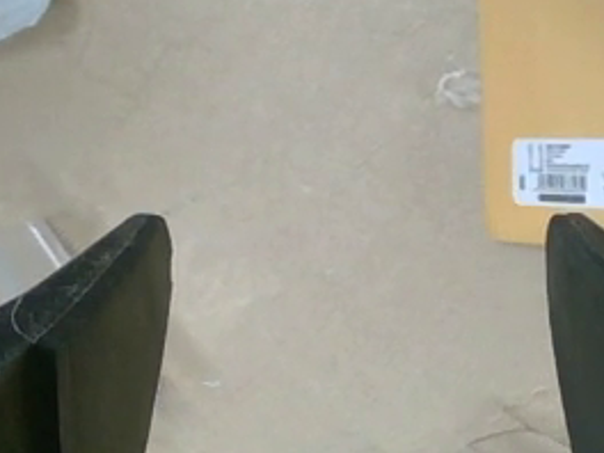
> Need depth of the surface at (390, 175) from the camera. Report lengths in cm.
Approx. 31.6 cm
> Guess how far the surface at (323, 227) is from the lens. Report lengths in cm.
Approx. 32.6 cm
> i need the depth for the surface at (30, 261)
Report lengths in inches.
Approx. 14.6 in
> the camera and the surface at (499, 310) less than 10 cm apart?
No
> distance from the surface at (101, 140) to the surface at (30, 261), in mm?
Approx. 54 mm
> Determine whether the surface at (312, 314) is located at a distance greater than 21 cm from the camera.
Yes
